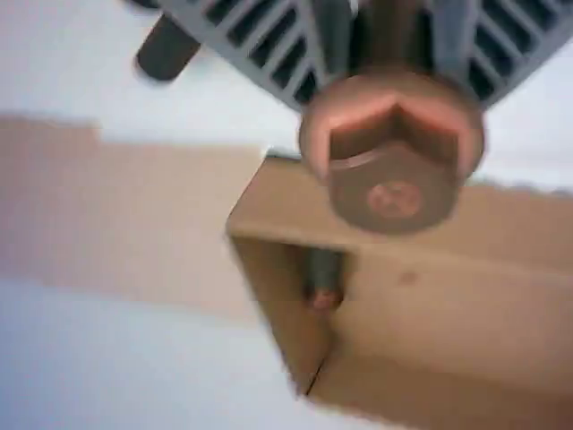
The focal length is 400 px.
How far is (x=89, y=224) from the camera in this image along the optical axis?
337 mm

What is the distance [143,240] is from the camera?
0.332m

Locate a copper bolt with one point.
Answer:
(391,157)

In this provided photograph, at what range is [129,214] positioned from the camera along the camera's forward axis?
0.332 meters
